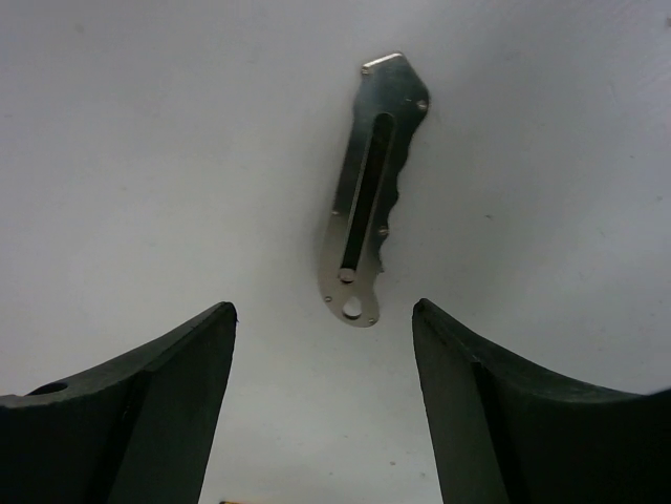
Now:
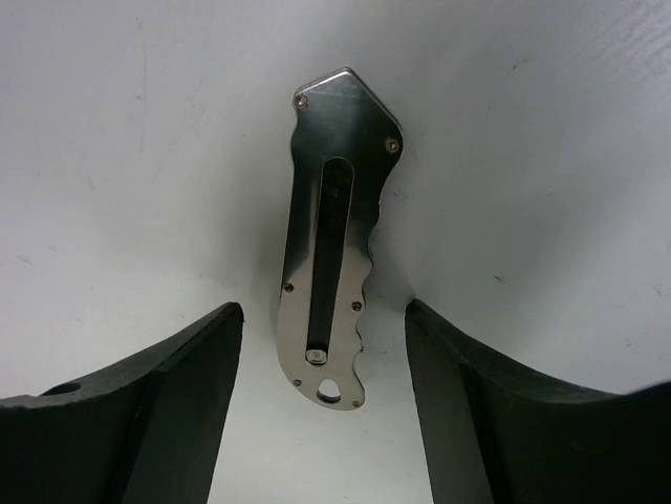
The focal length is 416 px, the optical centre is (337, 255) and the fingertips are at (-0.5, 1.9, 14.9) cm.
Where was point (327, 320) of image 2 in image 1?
[359, 244]
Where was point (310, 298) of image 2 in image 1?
[351, 225]
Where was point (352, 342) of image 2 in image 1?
[376, 264]
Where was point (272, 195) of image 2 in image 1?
[333, 140]
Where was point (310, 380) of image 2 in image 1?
[339, 297]
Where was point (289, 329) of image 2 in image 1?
[330, 249]
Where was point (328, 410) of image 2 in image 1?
[349, 326]
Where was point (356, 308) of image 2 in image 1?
[382, 235]
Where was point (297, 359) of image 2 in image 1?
[331, 277]
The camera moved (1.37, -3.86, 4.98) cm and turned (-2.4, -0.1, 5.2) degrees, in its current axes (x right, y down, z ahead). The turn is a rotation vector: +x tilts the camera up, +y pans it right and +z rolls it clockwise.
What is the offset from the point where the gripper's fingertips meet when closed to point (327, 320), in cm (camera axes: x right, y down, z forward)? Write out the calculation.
In image 1: (359, 244)
Lens distortion: small
Corrected for the turn = (359, 244) rotated by (2.4, 0.1, -5.2) degrees = (358, 225)
Parallax in y = 225 - 320 = -95 px
Pixels from centre = 225 - 255 = -30 px
Depth = (focal length · move down - pixels from centre · move ahead) / parallax = (416 · (-3.86) - (-30) · 4.98) / (-95) = (-1605.76 - (-149.4)) / (-95) = -1456.36 / (-95) = 15.3 cm
Right of the camera = (x - centre x) · depth / focal length = (327 - 337) · 15.3 / 416 = -0.4 cm
Down from the camera = (y - centre y) · depth / focal length = (320 - 255) · 15.3 / 416 = 2.4 cm
From the fingertips = (right, down, depth) - fingertips = (-0.4, 2.4, 15.3) - (-0.5, 1.9, 14.9) = (0.1, 0.5, 0.4) cm
If I closed now, would that point be between the fingertips? yes
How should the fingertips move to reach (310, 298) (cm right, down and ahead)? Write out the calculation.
In image 1: (351, 225)
Lens distortion: small
Corrected for the turn = (351, 225) rotated by (2.4, 0.1, -5.2) degrees = (348, 206)
Parallax in y = 206 - 298 = -92 px
Pixels from centre = 206 - 255 = -49 px
Depth = (focal length · move down - pixels from centre · move ahead) / parallax = (416 · (-3.86) - (-49) · 4.98) / (-92) = (-1605.76 - (-244.02)) / (-92) = -1361.74 / (-92) = 14.8 cm
Right of the camera = (x - centre x) · depth / focal length = (310 - 337) · 14.8 / 416 = -1.0 cm
Down from the camera = (y - centre y) · depth / focal length = (298 - 255) · 14.8 / 416 = 1.5 cm
From the fingertips = (right, down, depth) - fingertips = (-1.0, 1.5, 14.8) - (-0.5, 1.9, 14.9) = (-0.5, -0.4, -0.1) cm
If I closed now, would that point be between the fingertips? yes
